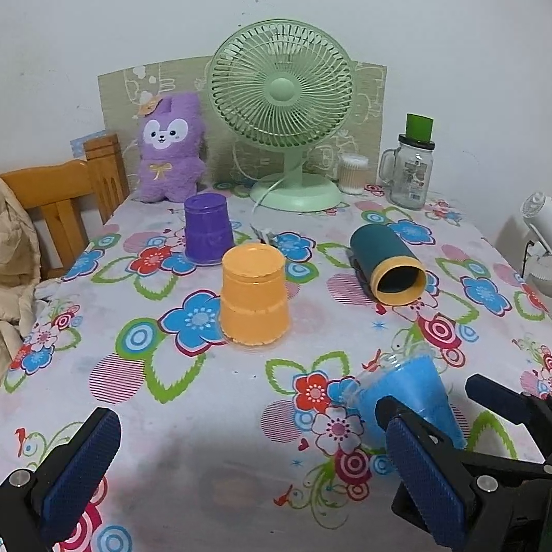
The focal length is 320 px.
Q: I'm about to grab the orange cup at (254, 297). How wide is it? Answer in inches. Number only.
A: 2.2
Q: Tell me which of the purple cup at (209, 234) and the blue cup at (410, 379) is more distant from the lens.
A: purple cup
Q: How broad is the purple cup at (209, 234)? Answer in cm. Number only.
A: 5.7
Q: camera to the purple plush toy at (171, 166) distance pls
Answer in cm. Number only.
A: 53.1
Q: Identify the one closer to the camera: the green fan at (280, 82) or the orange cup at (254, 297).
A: orange cup
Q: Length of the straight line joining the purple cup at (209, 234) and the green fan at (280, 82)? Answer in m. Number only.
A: 0.238
